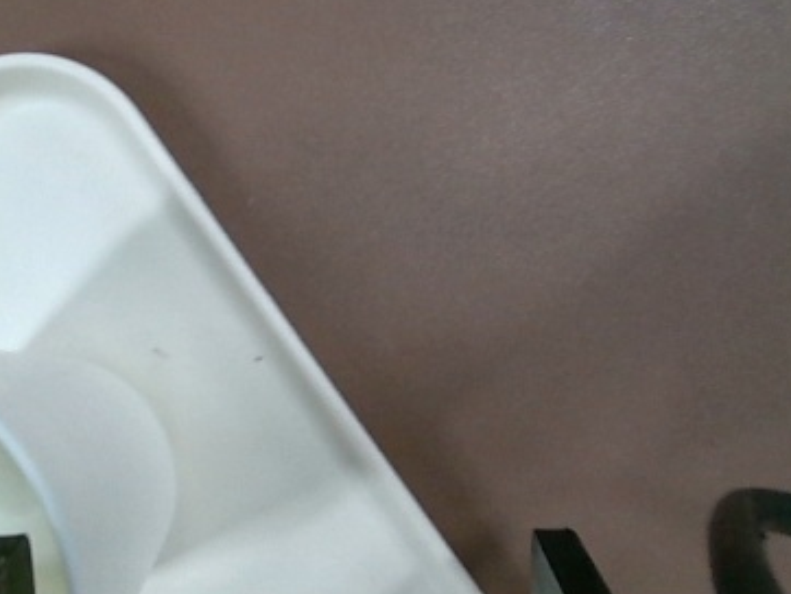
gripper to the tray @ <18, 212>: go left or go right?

I'd say left.

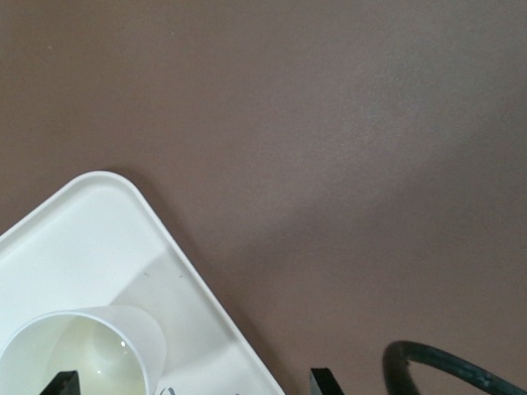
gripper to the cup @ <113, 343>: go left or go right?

I'd say left.

